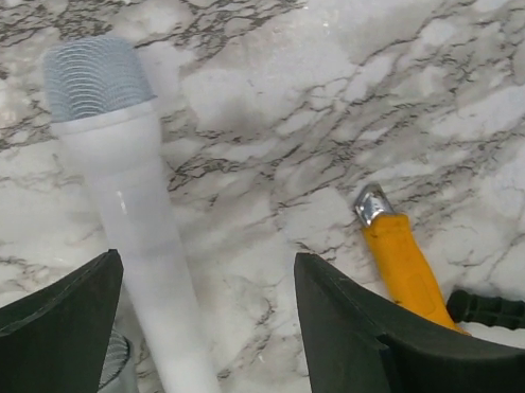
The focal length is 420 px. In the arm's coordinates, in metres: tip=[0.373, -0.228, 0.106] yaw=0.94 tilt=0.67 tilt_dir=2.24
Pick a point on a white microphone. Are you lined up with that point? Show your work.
White microphone: at (100, 94)
Where the gripper would land, going straight down: (184, 208)
Offset right in the image ~ -0.039 m
Offset up in the image ~ 0.060 m
Image right, in the arm's axes = (cos(yaw), sin(yaw)) = (cos(0.94), sin(0.94)) = (0.590, 0.808)
Image up, in the arm's axes = (-sin(yaw), cos(yaw)) = (-0.808, 0.590)
Move = offset right * image right + offset up * image up = -0.039 * (0.590, 0.808) + 0.060 * (-0.808, 0.590) = (-0.071, 0.004) m
New position = tip + move = (0.373, -0.228) + (-0.071, 0.004) = (0.302, -0.224) m
Length of the move = sqrt((-0.071)**2 + 0.004**2) = 0.071 m
Lined up (within 0.02 m)? 0.071 >= 0.02, so no
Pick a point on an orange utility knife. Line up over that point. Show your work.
Orange utility knife: at (406, 272)
Where the gripper would land, going straight down: (184, 208)
Offset right in the image ~ 0.133 m
Offset up in the image ~ -0.043 m
Image right, in the arm's axes = (cos(yaw), sin(yaw)) = (cos(0.94), sin(0.94)) = (0.590, 0.808)
Image up, in the arm's axes = (-sin(yaw), cos(yaw)) = (-0.808, 0.590)
Move = offset right * image right + offset up * image up = 0.133 * (0.590, 0.808) + (-0.043) * (-0.808, 0.590) = (0.113, 0.082) m
New position = tip + move = (0.373, -0.228) + (0.113, 0.082) = (0.486, -0.146) m
Length of the move = sqrt(0.113**2 + 0.082**2) = 0.140 m
Lined up already (within 0.02 m)? 0.140 >= 0.02, so no
